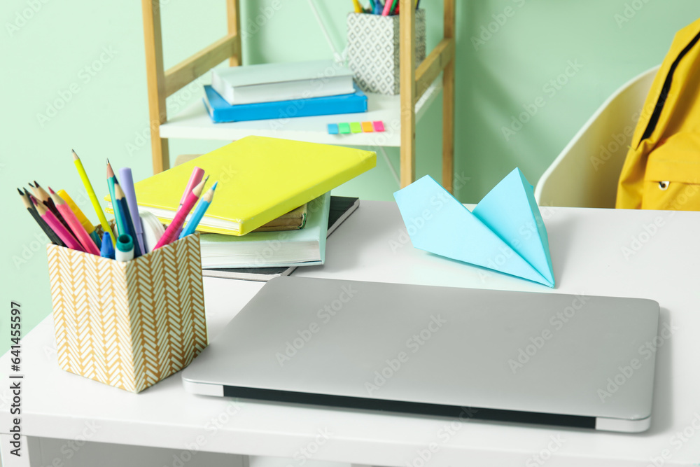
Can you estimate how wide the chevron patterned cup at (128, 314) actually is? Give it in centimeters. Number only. 8.6
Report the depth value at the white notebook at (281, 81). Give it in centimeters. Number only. 146.2
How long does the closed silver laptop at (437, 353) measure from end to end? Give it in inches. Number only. 11.7
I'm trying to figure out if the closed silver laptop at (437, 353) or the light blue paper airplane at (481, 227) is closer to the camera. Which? closed silver laptop
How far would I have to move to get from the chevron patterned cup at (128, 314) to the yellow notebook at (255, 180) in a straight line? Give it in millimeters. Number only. 246
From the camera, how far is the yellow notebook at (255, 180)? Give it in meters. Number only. 0.932
